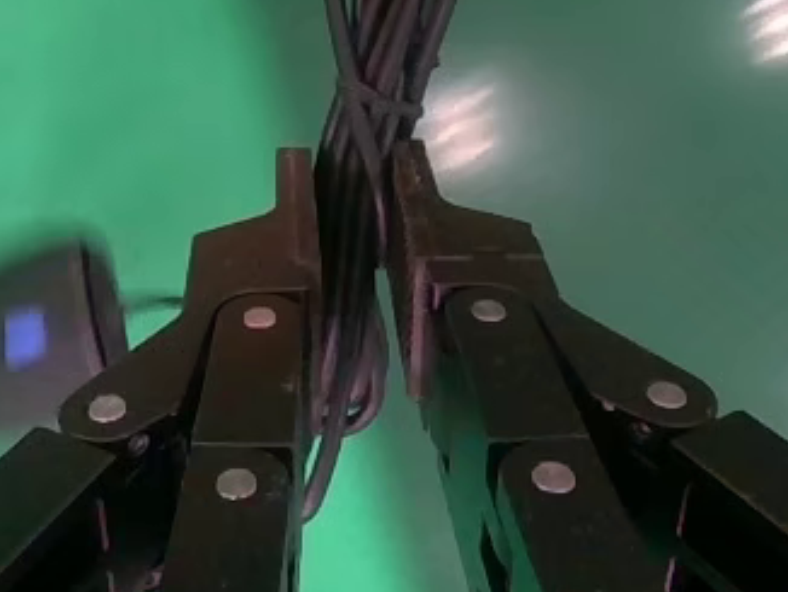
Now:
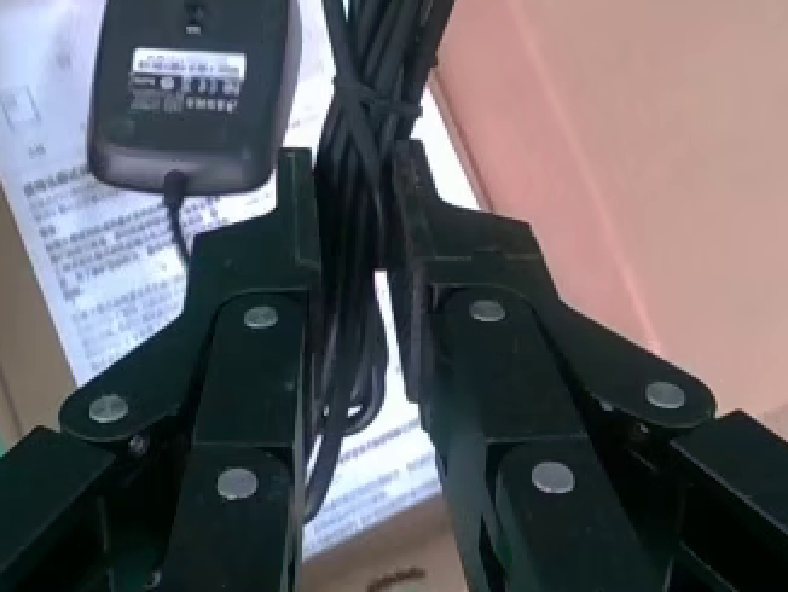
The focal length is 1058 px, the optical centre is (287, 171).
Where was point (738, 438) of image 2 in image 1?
on the gripper
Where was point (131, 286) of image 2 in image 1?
out of view
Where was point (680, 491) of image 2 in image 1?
on the gripper
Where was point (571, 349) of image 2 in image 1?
on the gripper
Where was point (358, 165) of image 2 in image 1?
on the gripper
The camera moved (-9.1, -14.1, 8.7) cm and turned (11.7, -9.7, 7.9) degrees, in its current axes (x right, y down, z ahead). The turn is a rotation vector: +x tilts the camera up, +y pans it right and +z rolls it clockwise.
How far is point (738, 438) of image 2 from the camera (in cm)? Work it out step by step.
In image 1: it moves with the camera, so can't triangulate
Estimated depth ≈ 9.5 cm
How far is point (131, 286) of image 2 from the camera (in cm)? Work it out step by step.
In image 1: out of view, so can't triangulate
Estimated depth ≈ 31.4 cm
